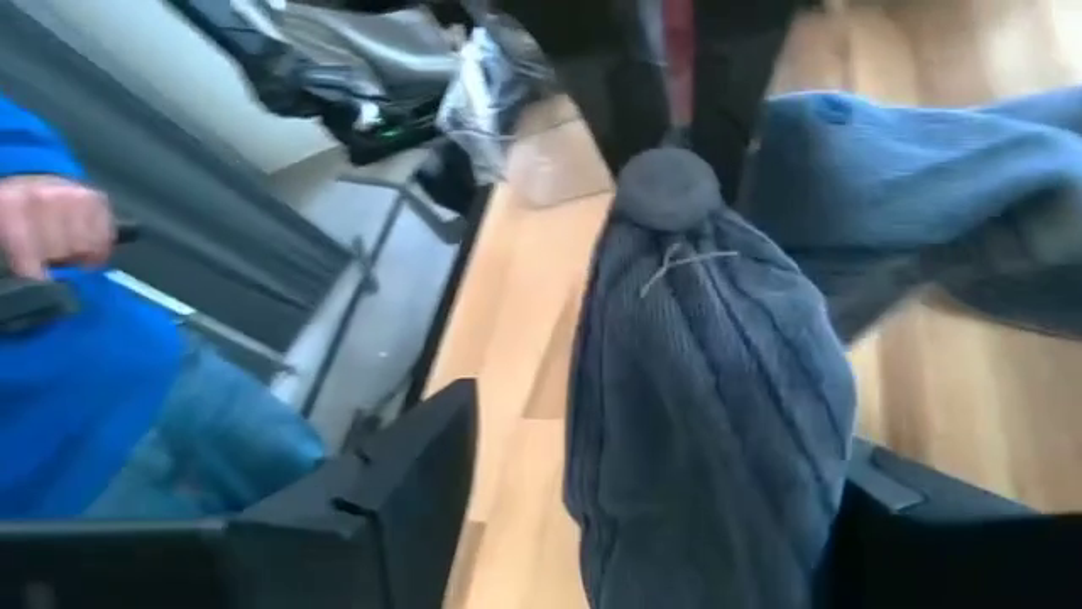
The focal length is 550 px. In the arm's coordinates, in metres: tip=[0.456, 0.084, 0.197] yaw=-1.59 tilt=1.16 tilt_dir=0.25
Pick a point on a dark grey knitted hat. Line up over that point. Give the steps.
Dark grey knitted hat: pixel (712, 398)
Where the gripper would land: (813, 602)
Error right in the image ≈ 0.027 m, after correcting for the viewing angle (in raw pixels, the point is left of the landing spot)
Error up in the image ≈ -0.021 m, after correcting for the viewing angle (in raw pixels, the point is above the landing spot)
Image right, in the arm's axes = (cos(yaw), sin(yaw)) = (cos(-1.59), sin(-1.59)) = (-0.019, -1.000)
Image up, in the arm's axes = (-sin(yaw), cos(yaw)) = (1.000, -0.019)
Move = error right * image right + error up * image up = 0.027 * (-0.019, -1.000) + (-0.021) * (1.000, -0.019) = (-0.022, -0.027) m
New position = tip + move = (0.456, 0.084) + (-0.022, -0.027) = (0.434, 0.057) m
Distance to move = sqrt((-0.022)^2 + (-0.027)^2) = 0.035 m
Lined up already (within 0.02 m)? 0.035 >= 0.02, so no
